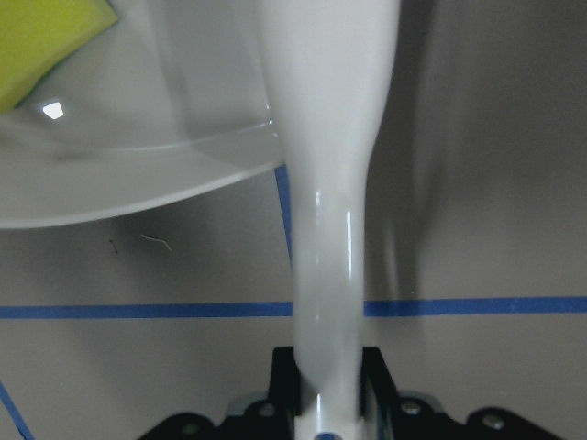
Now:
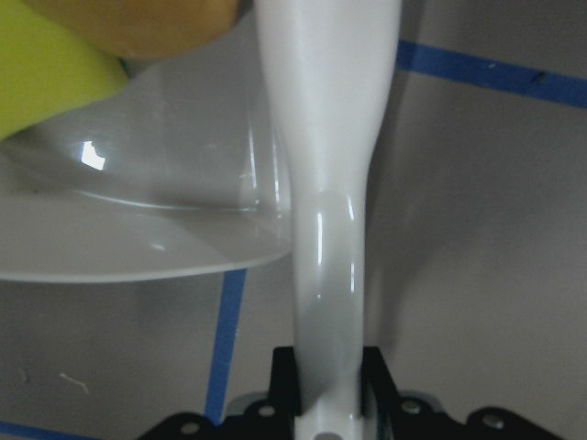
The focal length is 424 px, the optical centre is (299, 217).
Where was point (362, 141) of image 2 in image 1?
moved
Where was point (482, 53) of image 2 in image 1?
out of view
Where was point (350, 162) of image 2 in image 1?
moved
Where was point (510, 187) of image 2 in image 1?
out of view
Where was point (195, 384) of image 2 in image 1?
[263, 205]
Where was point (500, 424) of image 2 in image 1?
on the gripper
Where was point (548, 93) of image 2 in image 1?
out of view
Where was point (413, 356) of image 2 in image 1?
[503, 85]
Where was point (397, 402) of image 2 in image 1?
on the gripper
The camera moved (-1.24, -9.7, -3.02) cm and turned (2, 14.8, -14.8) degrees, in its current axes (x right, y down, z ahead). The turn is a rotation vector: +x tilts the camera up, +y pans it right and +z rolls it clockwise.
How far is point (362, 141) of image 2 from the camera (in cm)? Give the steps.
In image 1: it moved, so can't triangulate
Estimated depth ≈ 12.4 cm
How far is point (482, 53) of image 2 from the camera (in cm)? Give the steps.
In image 1: out of view, so can't triangulate
Estimated depth ≈ 15.4 cm
